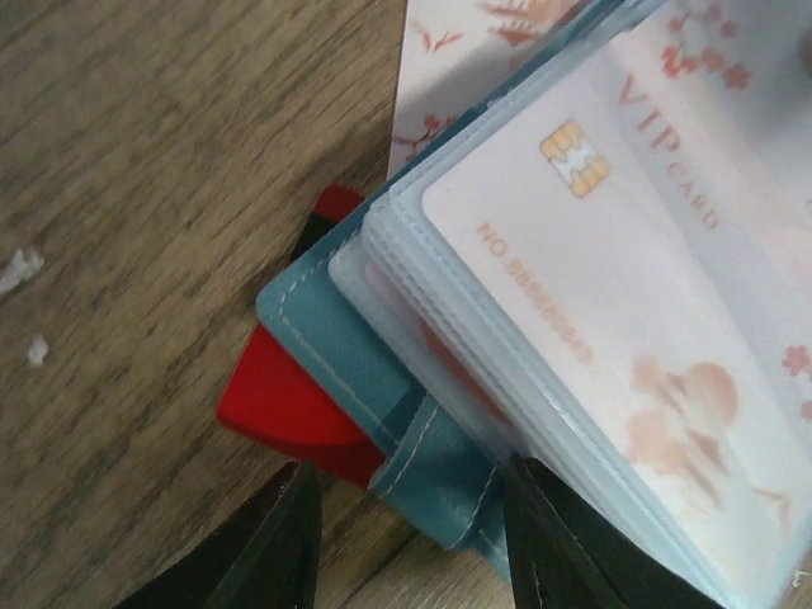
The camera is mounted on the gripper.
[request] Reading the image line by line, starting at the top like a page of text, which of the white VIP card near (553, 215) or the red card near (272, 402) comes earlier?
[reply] the white VIP card
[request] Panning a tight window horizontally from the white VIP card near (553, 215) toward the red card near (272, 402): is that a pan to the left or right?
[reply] left
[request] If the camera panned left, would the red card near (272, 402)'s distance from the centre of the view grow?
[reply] no
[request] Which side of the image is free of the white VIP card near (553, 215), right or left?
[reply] left
